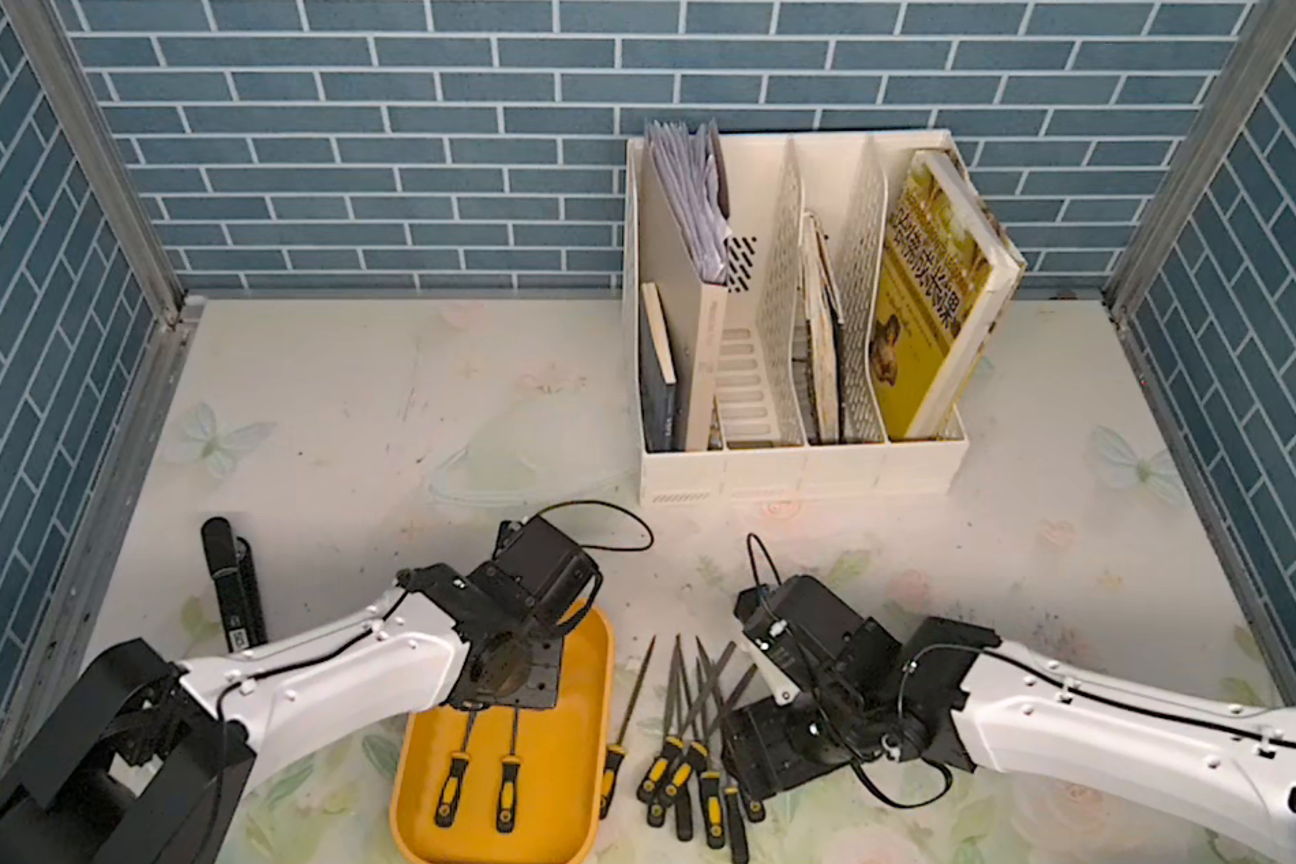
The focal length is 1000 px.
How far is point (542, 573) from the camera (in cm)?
70.6
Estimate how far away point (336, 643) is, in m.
0.55
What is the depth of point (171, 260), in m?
1.23
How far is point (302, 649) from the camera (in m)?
0.54
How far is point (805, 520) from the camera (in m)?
1.03
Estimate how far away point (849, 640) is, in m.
0.67
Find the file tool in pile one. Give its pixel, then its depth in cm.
(673, 752), 86.7 cm
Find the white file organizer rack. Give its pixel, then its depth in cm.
(800, 302), 93.2 cm
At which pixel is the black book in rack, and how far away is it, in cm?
(663, 403), 93.3 cm
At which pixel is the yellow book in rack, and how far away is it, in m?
(951, 273), 0.938 m
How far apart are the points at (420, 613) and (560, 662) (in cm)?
22.6
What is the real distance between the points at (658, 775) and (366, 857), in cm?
24.9
